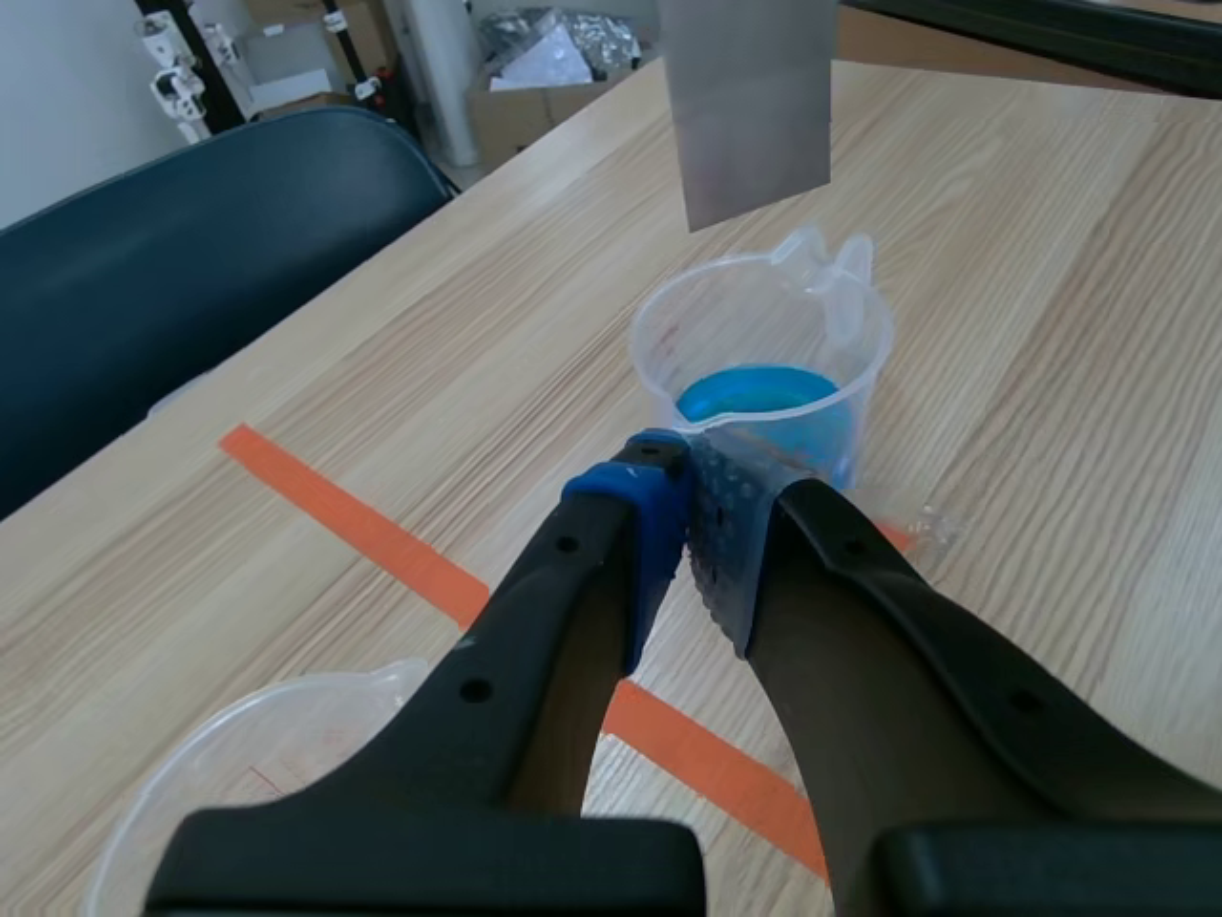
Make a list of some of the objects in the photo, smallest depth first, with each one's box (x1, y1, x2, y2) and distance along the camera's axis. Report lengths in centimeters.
1. clear plastic bowl: [84, 659, 430, 917], 20.5 cm
2. orange tape strip: [220, 426, 827, 879], 24.9 cm
3. orange tape strip: [874, 522, 913, 554], 30.3 cm
4. clear plastic measuring cup: [630, 225, 894, 487], 32.3 cm
5. dark blue chair: [0, 107, 453, 518], 51.2 cm
6. clear plastic bag: [479, 8, 642, 82], 202.2 cm
7. cardboard box: [466, 76, 619, 170], 206.4 cm

